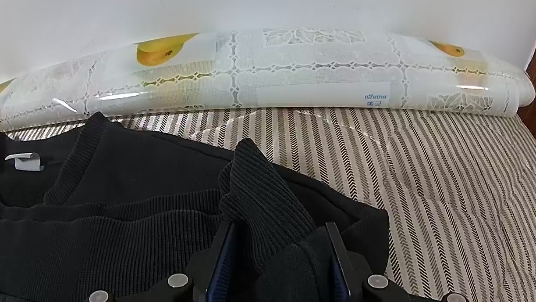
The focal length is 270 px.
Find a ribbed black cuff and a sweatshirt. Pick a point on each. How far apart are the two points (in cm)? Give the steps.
Ribbed black cuff: at (264, 196), depth ≈ 11.7 cm
Sweatshirt: at (97, 214), depth ≈ 12.9 cm
Difference across the image ≈ 9.8 cm
Depth difference = 12.9 - 11.7 = 1.2 cm
Straight-line distance = √(difference across the image² + depth difference²) = √(9.8² + 1.2²) = 9.9 cm
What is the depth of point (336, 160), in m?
0.175
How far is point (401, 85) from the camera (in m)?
0.186
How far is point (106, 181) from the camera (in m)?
0.144
